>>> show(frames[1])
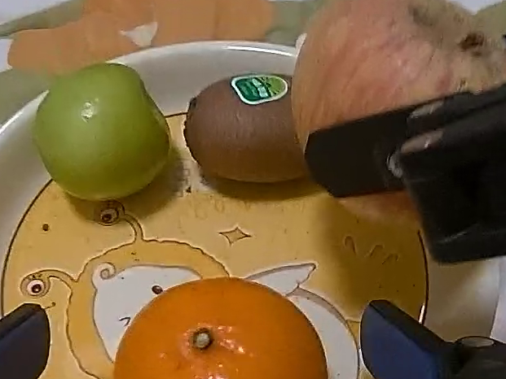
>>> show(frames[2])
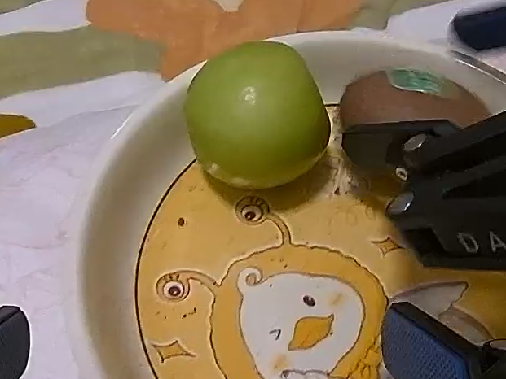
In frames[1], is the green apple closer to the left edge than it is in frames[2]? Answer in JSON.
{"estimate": "yes"}
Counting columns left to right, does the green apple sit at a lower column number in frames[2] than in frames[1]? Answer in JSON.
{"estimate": "no"}
